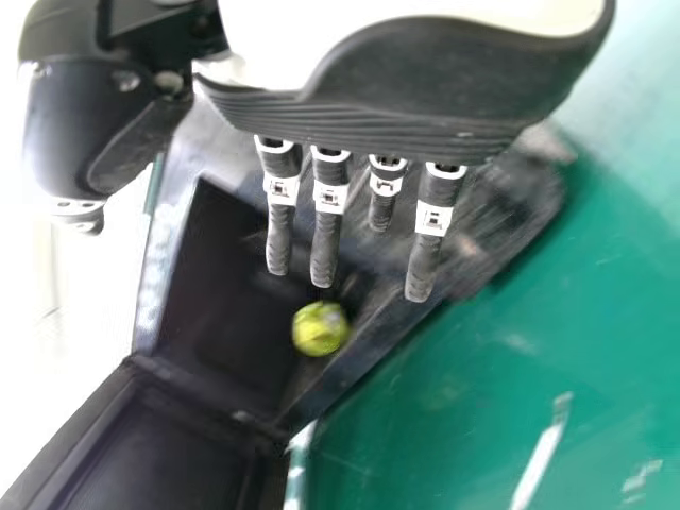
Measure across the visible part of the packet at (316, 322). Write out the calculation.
True span ≈ 5.8 cm
Edge pixels: (309, 304), (328, 355)
Apparent span = sqrt((328 - 309)^2 + (355 - 304)^2) = 54 px
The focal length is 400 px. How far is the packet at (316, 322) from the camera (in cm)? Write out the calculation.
Distance from the camera = focal length * true span / apparent span = 400 * 5.8 / 54 = 43.0 cm
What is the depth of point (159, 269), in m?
0.35
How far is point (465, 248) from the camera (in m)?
0.25
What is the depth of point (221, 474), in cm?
38.7
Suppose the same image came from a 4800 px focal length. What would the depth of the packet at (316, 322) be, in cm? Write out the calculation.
Distance from the camera = focal length * true span / apparent span = 4800 * 5.8 / 54 = 515.6 cm
